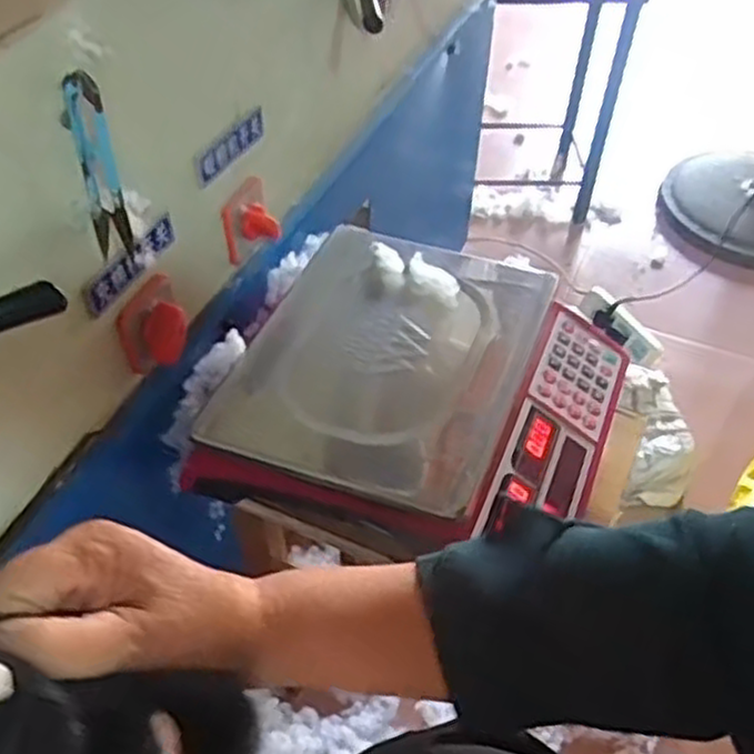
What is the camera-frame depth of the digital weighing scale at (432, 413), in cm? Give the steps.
Edge pixels: (210, 396), (587, 510)
Real span across the view ≈ 34.8 cm
Span in pixels = √((587 − 210)² + (510 − 396)²) = 394 px
Focal length ≈ 800 px
Depth = focal length × real span / span in pixels = 800 × 34.8 / 394 = 70.7 cm
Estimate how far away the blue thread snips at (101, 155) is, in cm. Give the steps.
Edge pixels: (65, 76), (108, 259)
Real span across the view ≈ 11.8 cm
Span in pixels = √((108 − 65)² + (259 − 76)²) = 188 px
Depth = focal length × real span / span in pixels = 800 × 11.8 / 188 = 50.2 cm
